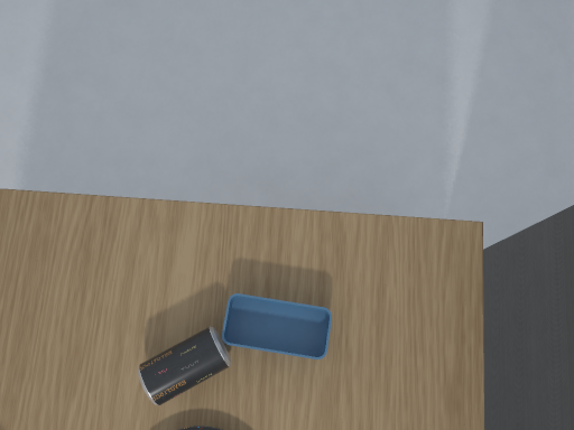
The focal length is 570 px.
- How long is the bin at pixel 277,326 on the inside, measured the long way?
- 5.9 inches
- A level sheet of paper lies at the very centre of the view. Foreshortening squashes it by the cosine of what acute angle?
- 13°
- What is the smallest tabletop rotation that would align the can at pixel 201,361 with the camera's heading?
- 61°
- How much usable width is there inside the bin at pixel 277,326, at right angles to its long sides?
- 2.7 inches
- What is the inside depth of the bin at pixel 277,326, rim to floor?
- 1.5 inches
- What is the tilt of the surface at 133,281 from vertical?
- 90°
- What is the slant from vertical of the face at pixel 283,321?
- 90°
